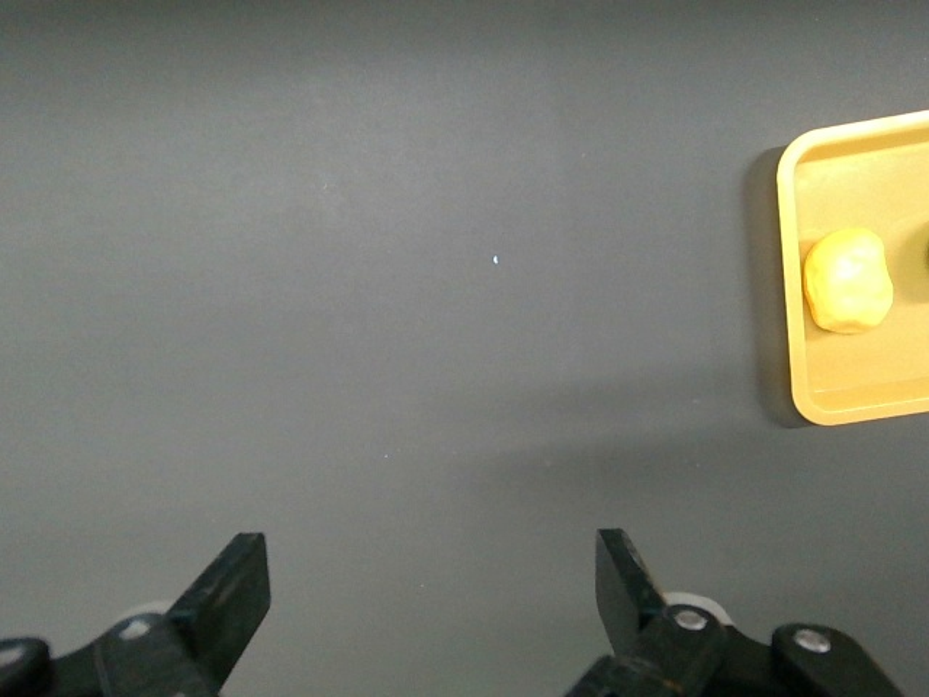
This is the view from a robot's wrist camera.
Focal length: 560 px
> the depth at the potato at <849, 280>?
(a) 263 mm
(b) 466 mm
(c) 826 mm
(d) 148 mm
(b)
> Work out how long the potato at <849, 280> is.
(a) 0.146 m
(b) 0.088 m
(b)
